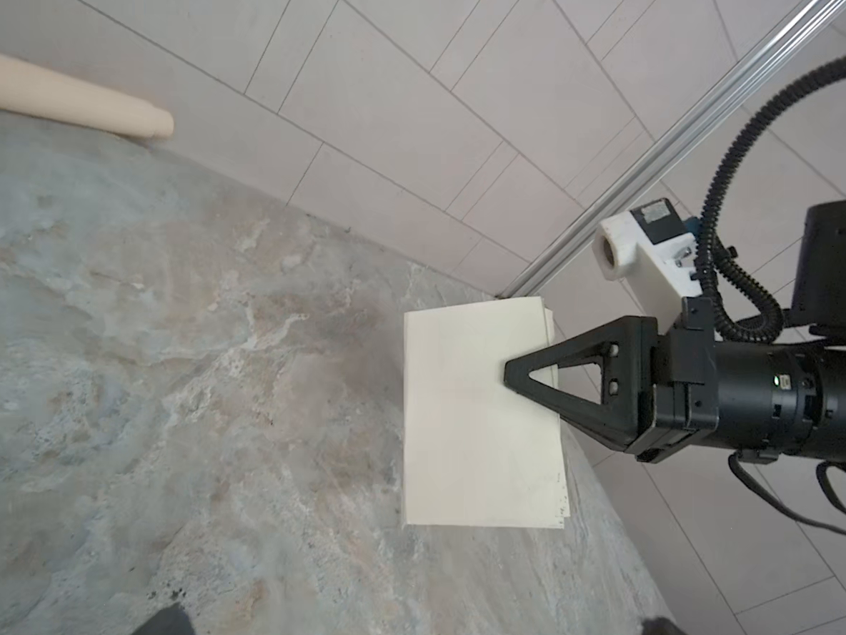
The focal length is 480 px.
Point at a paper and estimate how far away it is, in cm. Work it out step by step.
Pixel: (481, 438)
Endpoints: (485, 302), (485, 525)
Span in the image = 525 - 302 = 223 px
True span ≈ 13.2 cm
Distance from the camera = focal length * true span / span in the image = 480 * 13.2 / 223 = 28.4 cm
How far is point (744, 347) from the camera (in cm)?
26.2
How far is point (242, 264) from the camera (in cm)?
44.1
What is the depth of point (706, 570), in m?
0.65
